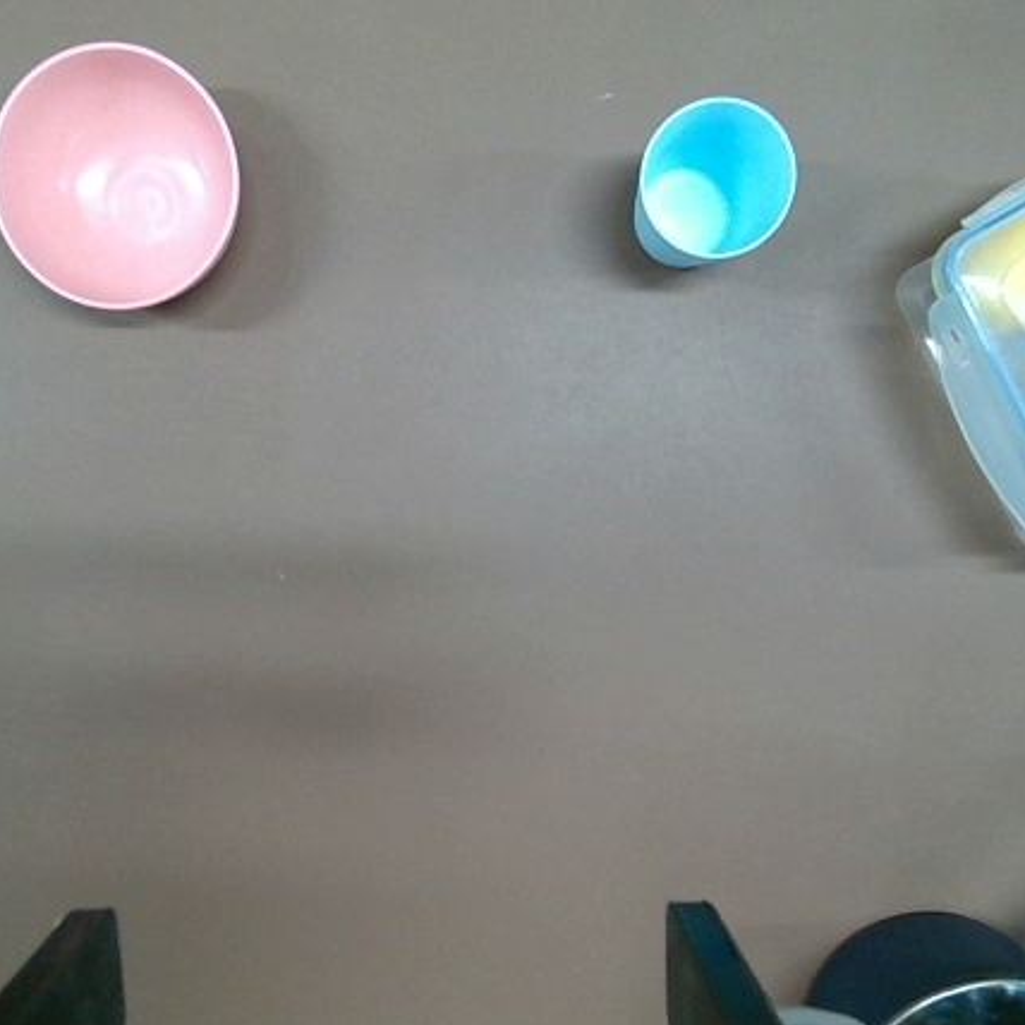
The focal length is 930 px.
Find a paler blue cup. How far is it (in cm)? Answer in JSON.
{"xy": [722, 168], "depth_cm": 50.3}
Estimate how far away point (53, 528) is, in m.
0.56
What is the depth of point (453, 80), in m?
0.52
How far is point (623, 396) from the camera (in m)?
0.55
